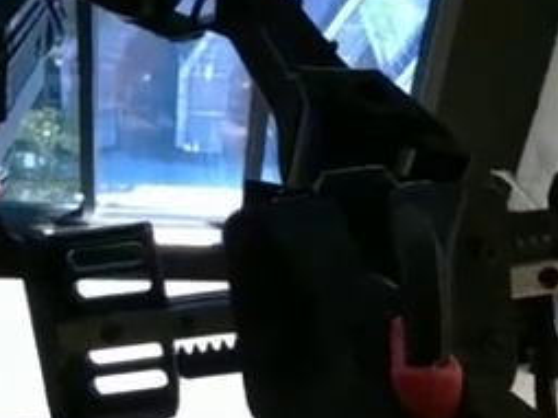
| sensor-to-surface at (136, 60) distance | 3.02 metres |
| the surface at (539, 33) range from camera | 3.37 metres |
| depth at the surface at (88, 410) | 0.20 metres |
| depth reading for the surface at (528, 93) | 3.50 metres |
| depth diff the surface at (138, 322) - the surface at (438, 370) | 0.12 metres |
